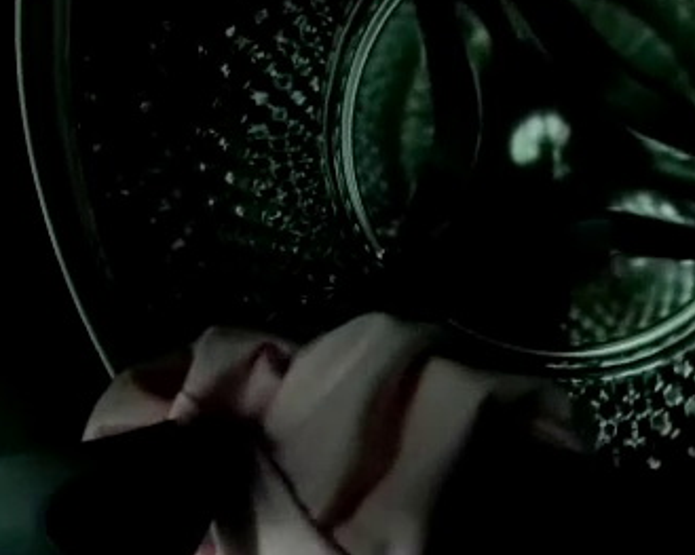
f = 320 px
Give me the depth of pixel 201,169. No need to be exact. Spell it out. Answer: Two hundred seventy-one millimetres.
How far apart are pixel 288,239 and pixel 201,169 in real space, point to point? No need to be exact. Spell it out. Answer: One hundred thirty-eight millimetres.
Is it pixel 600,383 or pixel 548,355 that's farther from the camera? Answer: Pixel 548,355.
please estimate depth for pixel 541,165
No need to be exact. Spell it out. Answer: Three hundred fifteen millimetres.
